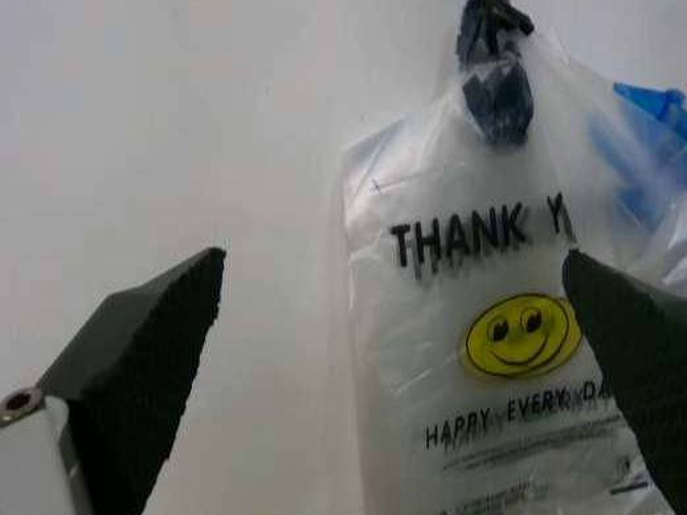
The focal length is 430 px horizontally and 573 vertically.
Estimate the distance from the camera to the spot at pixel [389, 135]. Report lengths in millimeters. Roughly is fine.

408

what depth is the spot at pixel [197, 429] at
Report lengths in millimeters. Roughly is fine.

413

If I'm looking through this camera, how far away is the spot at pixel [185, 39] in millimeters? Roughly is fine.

374

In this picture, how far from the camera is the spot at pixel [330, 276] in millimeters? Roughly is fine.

425

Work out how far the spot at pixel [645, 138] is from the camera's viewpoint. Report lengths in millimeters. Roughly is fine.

425

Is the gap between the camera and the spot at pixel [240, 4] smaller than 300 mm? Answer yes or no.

no

